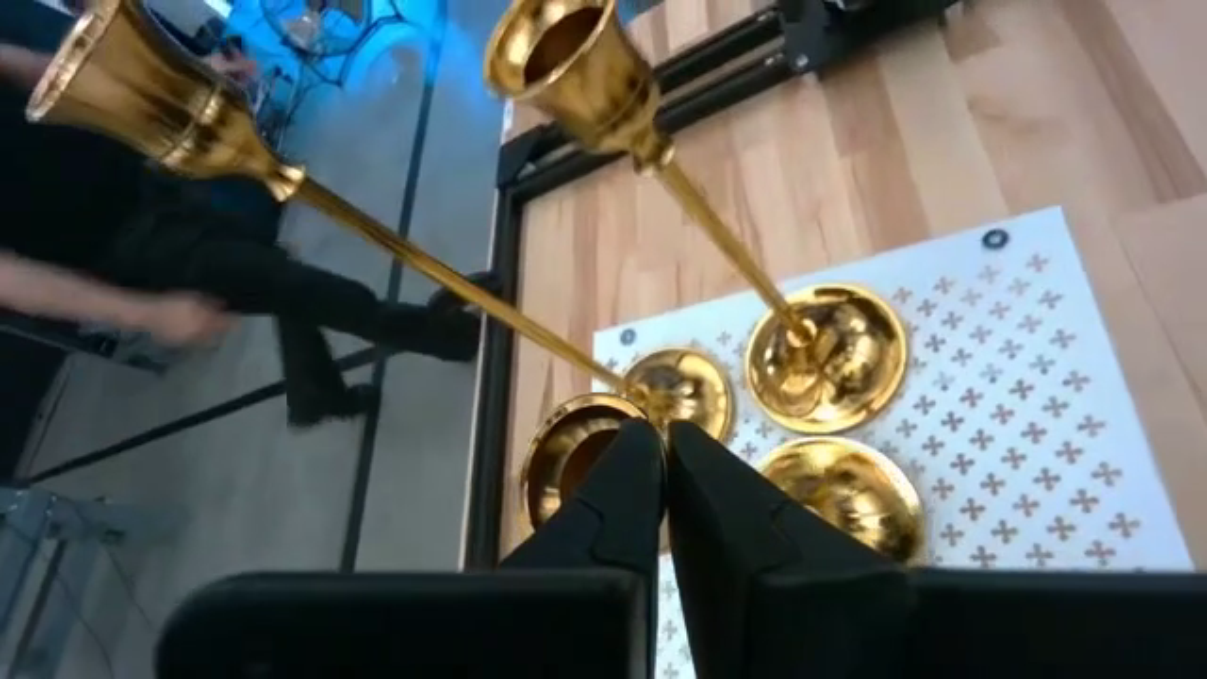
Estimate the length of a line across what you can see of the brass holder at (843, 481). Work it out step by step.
Actual size ≈ 5.9 cm
Edges: (786, 446), (922, 529)
Apparent size = √((922 - 786)² + (529 - 446)²) = 159 px
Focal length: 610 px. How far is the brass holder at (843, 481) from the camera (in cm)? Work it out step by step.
Depth = focal length × actual size / apparent size = 610 × 5.9 / 159 = 22.6 cm
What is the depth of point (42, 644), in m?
2.57
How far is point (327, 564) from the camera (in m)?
1.95
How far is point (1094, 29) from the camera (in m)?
0.40
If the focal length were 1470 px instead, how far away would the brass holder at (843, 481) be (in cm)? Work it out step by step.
Depth = focal length × actual size / apparent size = 1470 × 5.9 / 159 = 54.5 cm
